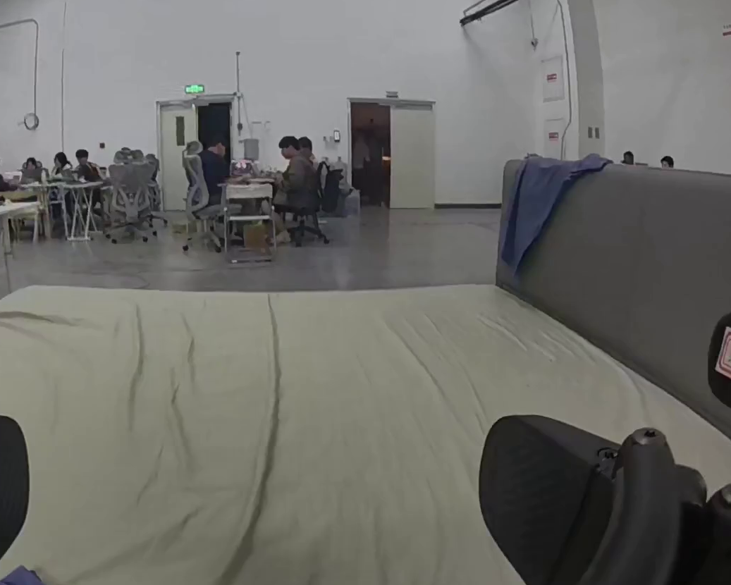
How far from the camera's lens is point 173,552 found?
0.442 meters

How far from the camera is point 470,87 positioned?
23.760 ft

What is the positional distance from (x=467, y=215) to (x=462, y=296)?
6.241m

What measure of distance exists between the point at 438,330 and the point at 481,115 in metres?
7.494

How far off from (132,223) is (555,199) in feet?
15.023

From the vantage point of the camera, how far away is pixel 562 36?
250.72 inches

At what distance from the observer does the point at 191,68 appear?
19.271ft

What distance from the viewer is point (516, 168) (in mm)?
1458

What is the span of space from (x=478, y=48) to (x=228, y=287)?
23.307ft

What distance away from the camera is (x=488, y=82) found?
23.895 ft

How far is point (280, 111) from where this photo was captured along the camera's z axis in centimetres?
655.1

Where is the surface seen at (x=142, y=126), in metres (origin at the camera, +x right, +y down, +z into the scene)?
(-3.932, -2.969, 5.982)

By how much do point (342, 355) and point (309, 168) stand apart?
11.890 ft

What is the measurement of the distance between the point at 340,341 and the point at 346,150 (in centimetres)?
655.1

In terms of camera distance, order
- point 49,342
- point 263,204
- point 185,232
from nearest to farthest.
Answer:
point 49,342 < point 263,204 < point 185,232

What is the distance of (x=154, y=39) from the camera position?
5493 mm

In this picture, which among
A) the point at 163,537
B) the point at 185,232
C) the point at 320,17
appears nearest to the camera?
the point at 163,537

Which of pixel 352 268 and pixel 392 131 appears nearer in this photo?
pixel 352 268

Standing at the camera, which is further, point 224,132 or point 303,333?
point 224,132

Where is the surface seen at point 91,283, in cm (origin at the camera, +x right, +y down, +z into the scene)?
(-224.8, -0.3, 281.0)

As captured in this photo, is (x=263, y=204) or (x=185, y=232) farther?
(x=185, y=232)

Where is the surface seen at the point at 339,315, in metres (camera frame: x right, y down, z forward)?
(-0.083, 0.075, 1.323)

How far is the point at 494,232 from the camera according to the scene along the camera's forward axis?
594.4cm
